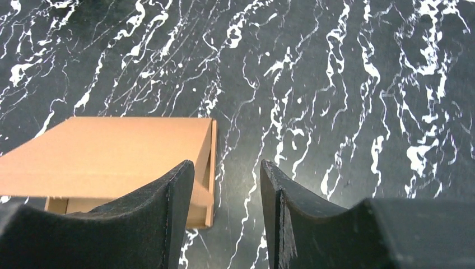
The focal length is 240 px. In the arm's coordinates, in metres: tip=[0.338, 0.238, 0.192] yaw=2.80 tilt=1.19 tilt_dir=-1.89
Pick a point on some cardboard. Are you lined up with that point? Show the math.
Cardboard: pixel (98, 156)
Where the gripper would land, going straight down: (239, 193)
Gap right in the picture ≈ -0.125 m
Gap up in the picture ≈ 0.024 m
Picture right, in the arm's axes = (cos(yaw), sin(yaw)) = (cos(2.80), sin(2.80)) = (-0.942, 0.335)
Picture up, in the arm's axes = (-sin(yaw), cos(yaw)) = (-0.335, -0.942)
Move = gap right × picture right + gap up × picture up = -0.125 × (-0.942, 0.335) + 0.024 × (-0.335, -0.942) = (0.110, -0.064) m
New position = tip + move = (0.338, 0.238) + (0.110, -0.064) = (0.448, 0.174) m
Length of the move = √(0.110² + (-0.064)²) = 0.127 m
Lined up (within 0.02 m)? 0.127 ≥ 0.02, so no
